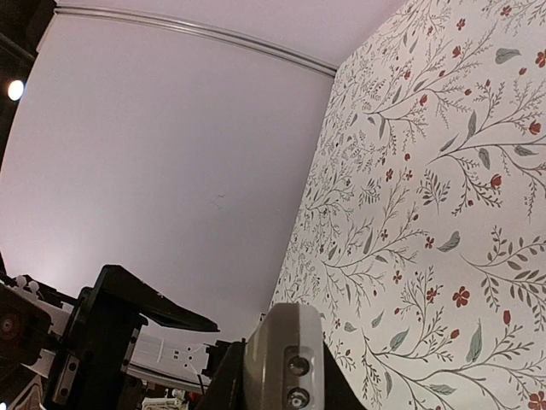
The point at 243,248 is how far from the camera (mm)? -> Its depth is about 777mm.
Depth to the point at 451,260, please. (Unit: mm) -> It's 209mm away.
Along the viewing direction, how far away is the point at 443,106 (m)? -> 0.266m.
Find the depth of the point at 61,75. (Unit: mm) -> The camera is 655mm from the point at 61,75.
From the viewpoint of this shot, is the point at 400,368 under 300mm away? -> Yes
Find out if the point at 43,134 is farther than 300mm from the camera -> Yes
